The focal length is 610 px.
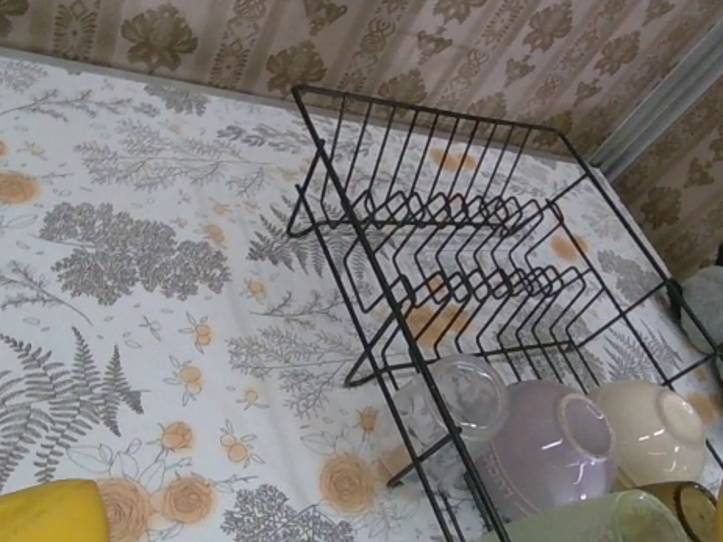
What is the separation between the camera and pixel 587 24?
0.740 meters

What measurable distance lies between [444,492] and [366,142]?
1.279 ft

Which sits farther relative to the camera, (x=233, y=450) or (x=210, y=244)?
(x=210, y=244)

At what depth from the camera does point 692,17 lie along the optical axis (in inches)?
31.04

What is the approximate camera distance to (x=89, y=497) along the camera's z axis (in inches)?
3.67

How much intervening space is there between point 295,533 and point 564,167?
0.683m

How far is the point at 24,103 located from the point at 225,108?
0.175 m

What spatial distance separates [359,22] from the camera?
2.086ft

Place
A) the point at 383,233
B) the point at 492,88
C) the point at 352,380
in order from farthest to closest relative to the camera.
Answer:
the point at 492,88 > the point at 383,233 > the point at 352,380

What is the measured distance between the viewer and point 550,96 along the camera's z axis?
0.828 meters

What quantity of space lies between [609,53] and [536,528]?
66.8 cm

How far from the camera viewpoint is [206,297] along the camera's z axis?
17.83 inches

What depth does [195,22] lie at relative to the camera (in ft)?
1.904

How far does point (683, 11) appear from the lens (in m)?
0.775

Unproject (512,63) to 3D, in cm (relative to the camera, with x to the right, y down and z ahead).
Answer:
(19.0, -26.0, 75.4)

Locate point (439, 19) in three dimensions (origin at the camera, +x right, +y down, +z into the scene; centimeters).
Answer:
(8.6, -27.6, 66.6)

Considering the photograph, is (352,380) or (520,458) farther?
(352,380)

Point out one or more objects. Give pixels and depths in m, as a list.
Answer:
- small amber cup [695, 505]: 0.398 m
- cream bowl [648, 428]: 0.453 m
